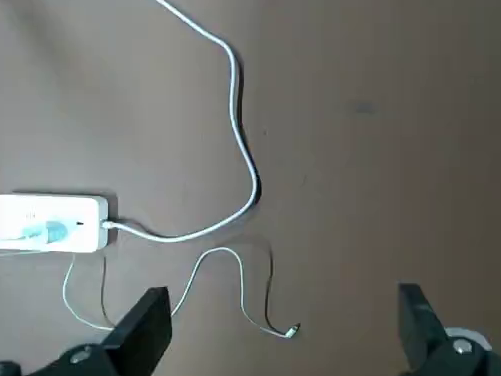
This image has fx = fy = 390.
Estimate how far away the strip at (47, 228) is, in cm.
64.3
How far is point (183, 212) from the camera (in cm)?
63.4
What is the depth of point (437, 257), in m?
0.613
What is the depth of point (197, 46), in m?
0.629
